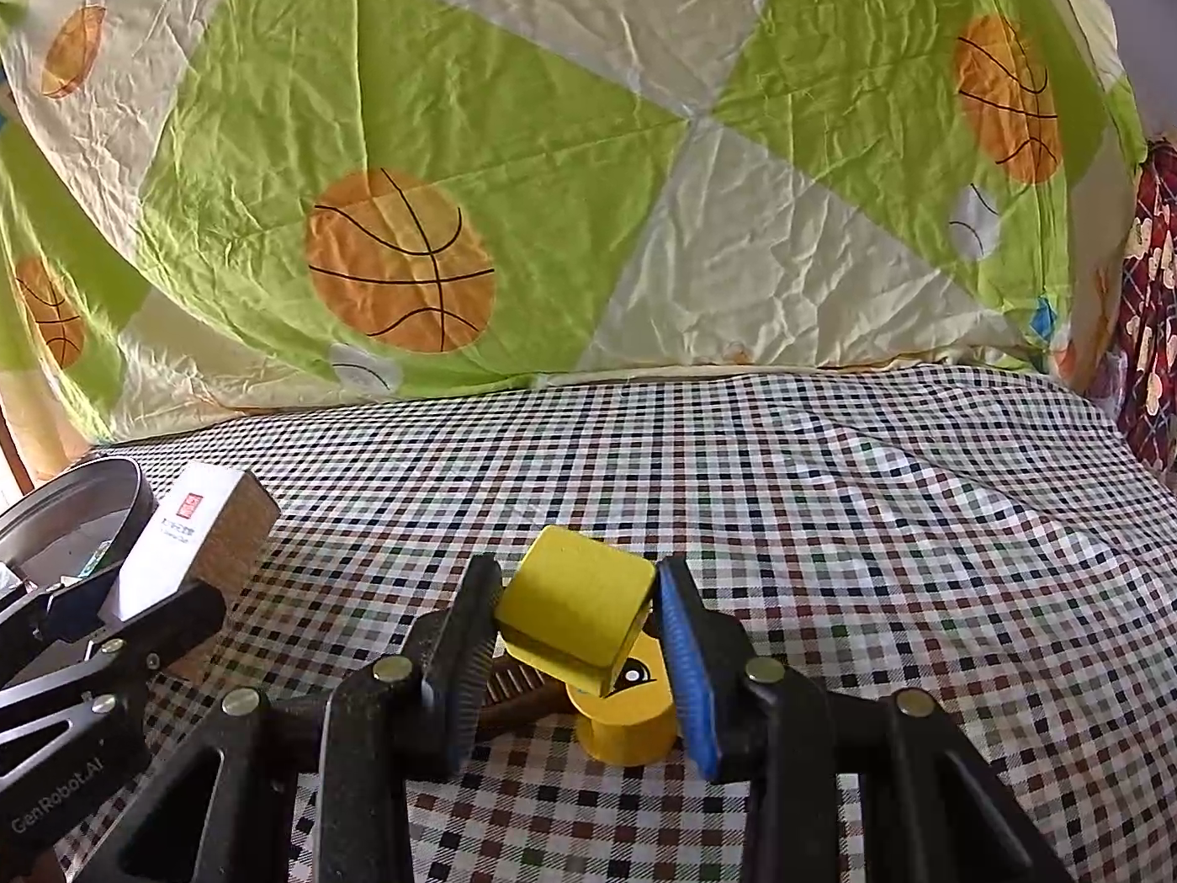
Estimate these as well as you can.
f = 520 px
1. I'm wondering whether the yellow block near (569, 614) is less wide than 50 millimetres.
Yes
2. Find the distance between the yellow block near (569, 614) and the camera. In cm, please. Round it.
10 centimetres
